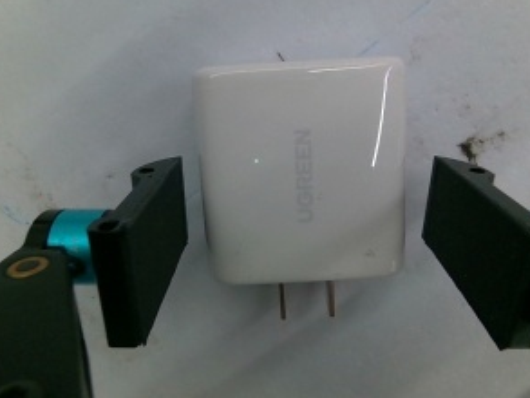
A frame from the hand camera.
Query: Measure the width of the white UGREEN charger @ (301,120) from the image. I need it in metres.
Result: 0.045 m
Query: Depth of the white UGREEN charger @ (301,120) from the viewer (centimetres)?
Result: 8.5 cm
